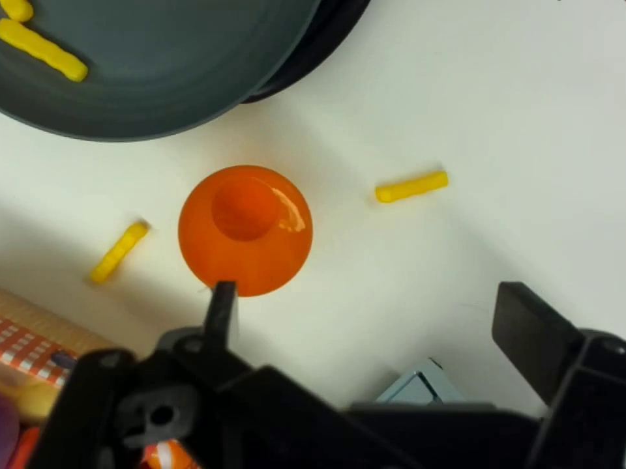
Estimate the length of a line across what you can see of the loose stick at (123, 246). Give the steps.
Physical size ≈ 5.9 cm
Edges: (94, 282), (145, 221)
Size in the image = √((145 - 94)² + (282 - 221)²) = 80 px
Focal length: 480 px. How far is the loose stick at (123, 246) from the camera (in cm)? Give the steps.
Depth = focal length × physical size / size in the image = 480 × 5.9 / 80 = 35.4 cm
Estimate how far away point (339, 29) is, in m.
0.303
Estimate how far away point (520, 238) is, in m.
0.369
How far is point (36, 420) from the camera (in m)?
0.305
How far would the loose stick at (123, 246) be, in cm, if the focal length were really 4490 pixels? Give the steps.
Depth = focal length × physical size / size in the image = 4490 × 5.9 / 80 = 331.1 cm
